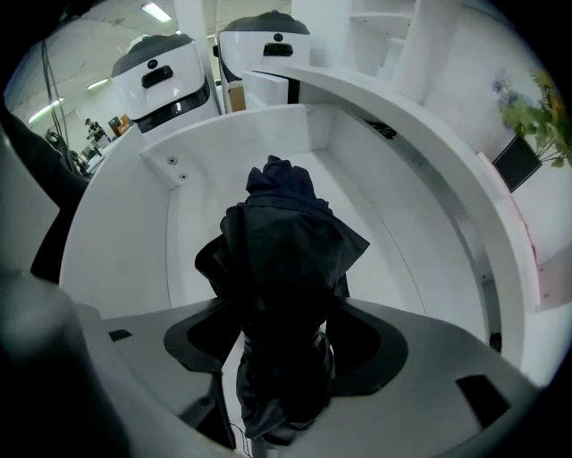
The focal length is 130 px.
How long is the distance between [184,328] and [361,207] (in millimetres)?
225

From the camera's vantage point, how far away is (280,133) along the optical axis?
0.182 metres

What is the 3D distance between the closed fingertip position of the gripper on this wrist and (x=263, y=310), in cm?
2.5

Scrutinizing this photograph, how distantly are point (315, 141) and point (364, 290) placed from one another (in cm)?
24.1

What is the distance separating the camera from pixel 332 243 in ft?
0.303

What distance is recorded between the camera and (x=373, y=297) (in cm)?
14.3

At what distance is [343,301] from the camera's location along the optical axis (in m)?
0.082

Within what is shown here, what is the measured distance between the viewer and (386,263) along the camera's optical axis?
0.152 meters

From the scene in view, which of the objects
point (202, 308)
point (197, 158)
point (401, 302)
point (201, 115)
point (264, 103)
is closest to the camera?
point (202, 308)

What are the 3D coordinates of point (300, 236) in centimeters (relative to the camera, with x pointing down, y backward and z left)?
(0.5, -8.6, -1.0)

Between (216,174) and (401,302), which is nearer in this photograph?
(401,302)

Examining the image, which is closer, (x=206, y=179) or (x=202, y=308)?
(x=202, y=308)

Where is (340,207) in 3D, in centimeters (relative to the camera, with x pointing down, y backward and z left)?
(-3.0, -18.6, -8.0)

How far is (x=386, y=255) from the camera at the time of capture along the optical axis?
155 millimetres

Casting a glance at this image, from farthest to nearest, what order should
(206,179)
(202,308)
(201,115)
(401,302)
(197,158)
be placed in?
(201,115) > (206,179) > (197,158) > (401,302) > (202,308)

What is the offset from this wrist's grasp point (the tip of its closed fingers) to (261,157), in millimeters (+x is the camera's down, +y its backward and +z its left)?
(-168, -100, 31)

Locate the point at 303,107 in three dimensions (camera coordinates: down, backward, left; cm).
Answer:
(-17.7, -16.0, -2.7)

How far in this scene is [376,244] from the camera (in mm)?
162

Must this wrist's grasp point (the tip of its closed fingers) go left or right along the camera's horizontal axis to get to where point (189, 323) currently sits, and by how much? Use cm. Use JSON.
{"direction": "left", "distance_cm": 4.5}

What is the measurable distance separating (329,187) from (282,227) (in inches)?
5.82

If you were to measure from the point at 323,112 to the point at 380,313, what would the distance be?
0.827ft

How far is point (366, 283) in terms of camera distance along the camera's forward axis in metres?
0.151

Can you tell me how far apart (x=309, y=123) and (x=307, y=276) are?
0.715 feet

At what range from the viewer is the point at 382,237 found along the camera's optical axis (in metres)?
0.162

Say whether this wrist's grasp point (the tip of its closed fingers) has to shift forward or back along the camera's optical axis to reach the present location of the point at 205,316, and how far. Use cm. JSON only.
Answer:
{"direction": "back", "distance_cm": 4.3}

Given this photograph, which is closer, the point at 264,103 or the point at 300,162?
the point at 300,162

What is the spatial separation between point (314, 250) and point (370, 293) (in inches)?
4.99
